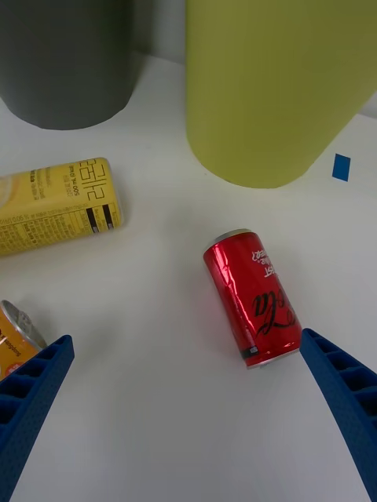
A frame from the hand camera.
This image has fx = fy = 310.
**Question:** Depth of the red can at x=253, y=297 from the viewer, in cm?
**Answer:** It's roughly 23.2 centimeters from the lens.

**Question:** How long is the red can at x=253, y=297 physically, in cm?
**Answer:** Best guess, 10.2 centimeters.

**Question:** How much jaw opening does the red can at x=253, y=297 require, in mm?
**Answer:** 49 millimeters, roughly.

